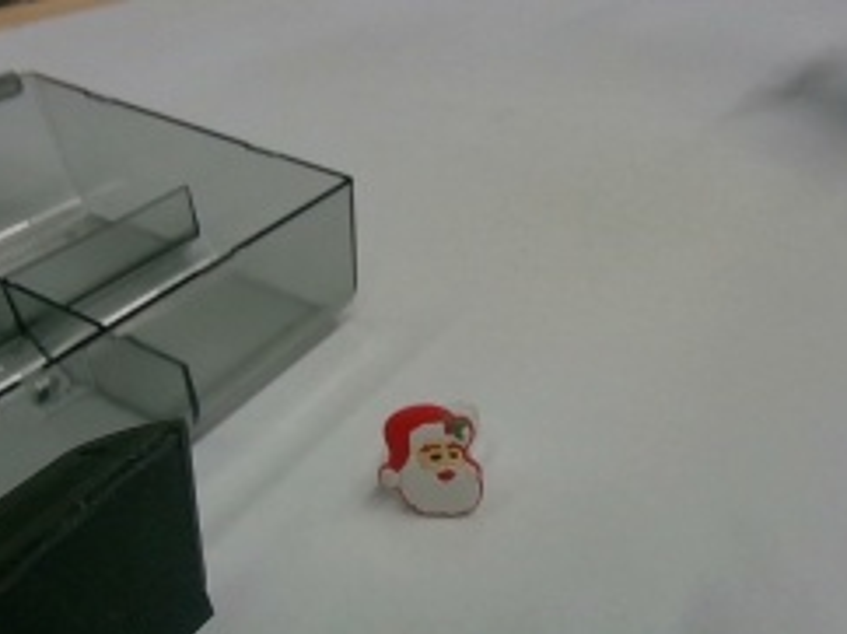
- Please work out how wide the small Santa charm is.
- 20 mm
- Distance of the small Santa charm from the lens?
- 166 mm
